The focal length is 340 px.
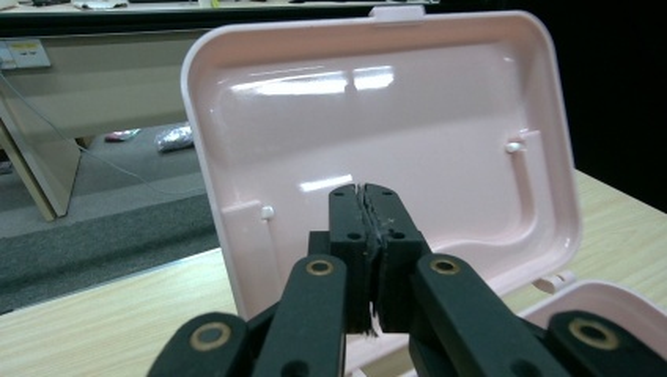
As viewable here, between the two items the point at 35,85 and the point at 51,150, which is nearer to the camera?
the point at 35,85

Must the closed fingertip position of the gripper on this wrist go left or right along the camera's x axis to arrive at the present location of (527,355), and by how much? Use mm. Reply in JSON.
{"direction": "right", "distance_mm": 17}

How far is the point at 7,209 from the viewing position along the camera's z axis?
4.726 feet

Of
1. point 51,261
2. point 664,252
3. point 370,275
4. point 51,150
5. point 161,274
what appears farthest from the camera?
point 51,150

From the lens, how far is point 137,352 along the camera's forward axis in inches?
11.55

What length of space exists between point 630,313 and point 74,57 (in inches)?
59.70

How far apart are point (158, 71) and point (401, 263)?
1.460 metres

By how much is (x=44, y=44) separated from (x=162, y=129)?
3.098 ft

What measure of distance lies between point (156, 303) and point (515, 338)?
1.183ft

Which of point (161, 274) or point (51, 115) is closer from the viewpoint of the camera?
point (161, 274)

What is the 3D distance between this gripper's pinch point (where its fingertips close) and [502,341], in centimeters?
6.7

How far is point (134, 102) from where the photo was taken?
1315 millimetres

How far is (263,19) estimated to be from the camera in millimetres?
898

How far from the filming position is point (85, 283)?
113.6cm

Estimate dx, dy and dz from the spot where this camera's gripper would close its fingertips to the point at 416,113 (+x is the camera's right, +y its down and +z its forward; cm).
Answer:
(3.5, -4.8, 7.1)

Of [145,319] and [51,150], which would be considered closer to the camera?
[145,319]

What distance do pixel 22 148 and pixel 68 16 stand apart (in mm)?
780

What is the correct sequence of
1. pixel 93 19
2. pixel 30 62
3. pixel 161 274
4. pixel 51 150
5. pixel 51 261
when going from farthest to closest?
pixel 51 150, pixel 51 261, pixel 30 62, pixel 93 19, pixel 161 274

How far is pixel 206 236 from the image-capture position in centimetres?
133.2

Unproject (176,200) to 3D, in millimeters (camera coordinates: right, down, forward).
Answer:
(-696, 51, 1515)

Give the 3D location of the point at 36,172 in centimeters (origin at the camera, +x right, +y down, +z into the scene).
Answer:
(-113.1, -6.5, 129.2)

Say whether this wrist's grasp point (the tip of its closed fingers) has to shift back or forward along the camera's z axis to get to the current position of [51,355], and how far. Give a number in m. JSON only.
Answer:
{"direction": "forward", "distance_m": 0.176}

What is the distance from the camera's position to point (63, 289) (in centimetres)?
111.1

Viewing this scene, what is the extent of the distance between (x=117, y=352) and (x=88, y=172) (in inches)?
69.03

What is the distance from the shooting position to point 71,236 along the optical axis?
131.3 cm

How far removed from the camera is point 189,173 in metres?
1.692

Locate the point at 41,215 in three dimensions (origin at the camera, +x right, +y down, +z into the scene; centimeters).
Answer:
(-121.8, 11.3, 141.4)
